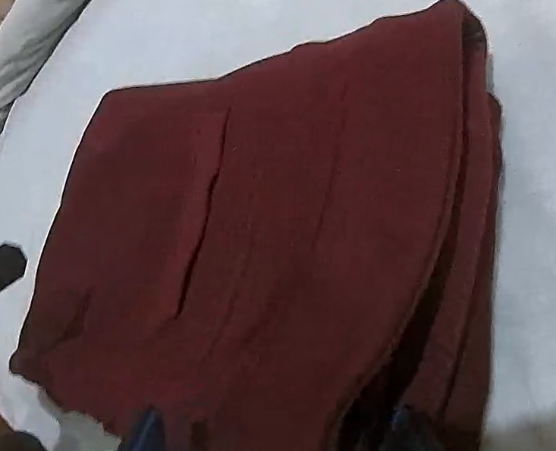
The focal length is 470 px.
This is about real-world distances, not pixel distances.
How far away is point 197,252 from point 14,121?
70.8 cm

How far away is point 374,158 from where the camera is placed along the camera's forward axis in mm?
159

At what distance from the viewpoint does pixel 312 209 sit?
0.171m

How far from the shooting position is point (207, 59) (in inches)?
14.92

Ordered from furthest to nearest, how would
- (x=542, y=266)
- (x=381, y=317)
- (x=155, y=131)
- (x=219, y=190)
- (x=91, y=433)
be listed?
(x=91, y=433) → (x=155, y=131) → (x=219, y=190) → (x=542, y=266) → (x=381, y=317)

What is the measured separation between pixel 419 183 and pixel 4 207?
623 mm

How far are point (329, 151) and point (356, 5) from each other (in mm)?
171

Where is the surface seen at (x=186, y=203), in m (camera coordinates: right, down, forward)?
(-0.042, -0.011, 0.212)

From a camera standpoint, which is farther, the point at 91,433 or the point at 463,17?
the point at 91,433

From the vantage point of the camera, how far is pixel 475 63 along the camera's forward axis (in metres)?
0.163

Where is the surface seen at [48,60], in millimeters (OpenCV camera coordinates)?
(-414, -317, 746)

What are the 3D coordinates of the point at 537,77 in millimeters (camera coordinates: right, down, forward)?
(121, -74, 189)

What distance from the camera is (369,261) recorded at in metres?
0.146

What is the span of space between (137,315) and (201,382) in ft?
0.188

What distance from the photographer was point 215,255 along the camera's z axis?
194 mm

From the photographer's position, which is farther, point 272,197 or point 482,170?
point 272,197

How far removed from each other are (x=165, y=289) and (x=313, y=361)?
8.7 cm

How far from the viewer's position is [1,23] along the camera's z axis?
3.893ft

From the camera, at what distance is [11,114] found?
751 mm

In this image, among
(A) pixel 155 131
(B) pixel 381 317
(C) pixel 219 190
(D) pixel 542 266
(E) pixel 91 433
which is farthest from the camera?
(E) pixel 91 433

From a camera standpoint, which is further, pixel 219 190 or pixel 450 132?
pixel 219 190

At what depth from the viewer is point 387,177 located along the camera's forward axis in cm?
15.3

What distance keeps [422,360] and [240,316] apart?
2.76 inches
